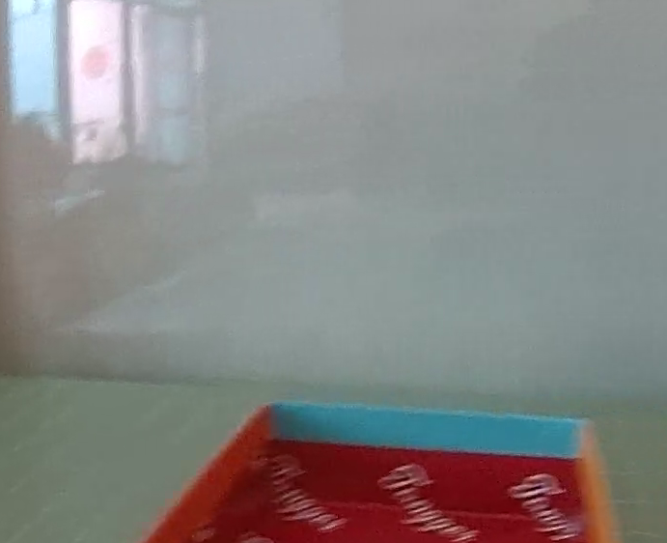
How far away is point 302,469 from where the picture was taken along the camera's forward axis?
0.371 m

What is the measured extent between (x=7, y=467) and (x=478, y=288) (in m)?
0.353

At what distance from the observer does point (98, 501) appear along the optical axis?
382 mm

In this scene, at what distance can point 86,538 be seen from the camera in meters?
0.342

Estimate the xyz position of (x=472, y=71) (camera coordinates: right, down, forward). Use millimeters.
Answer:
(96, -146, 501)

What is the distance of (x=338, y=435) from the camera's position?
36.3 cm

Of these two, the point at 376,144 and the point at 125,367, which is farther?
the point at 125,367

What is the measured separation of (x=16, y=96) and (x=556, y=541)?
57.0 cm

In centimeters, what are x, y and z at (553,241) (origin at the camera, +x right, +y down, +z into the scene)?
(15.7, -2.5, 50.6)

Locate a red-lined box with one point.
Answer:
(427, 507)

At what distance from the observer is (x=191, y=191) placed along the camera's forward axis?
57.5cm

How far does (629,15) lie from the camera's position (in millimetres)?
463

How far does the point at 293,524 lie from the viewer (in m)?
0.351

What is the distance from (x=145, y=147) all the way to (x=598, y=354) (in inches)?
15.48

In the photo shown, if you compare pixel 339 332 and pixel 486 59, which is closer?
pixel 486 59

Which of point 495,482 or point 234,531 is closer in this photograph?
point 234,531

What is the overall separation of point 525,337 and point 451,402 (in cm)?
7.4

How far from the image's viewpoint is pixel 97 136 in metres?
0.589
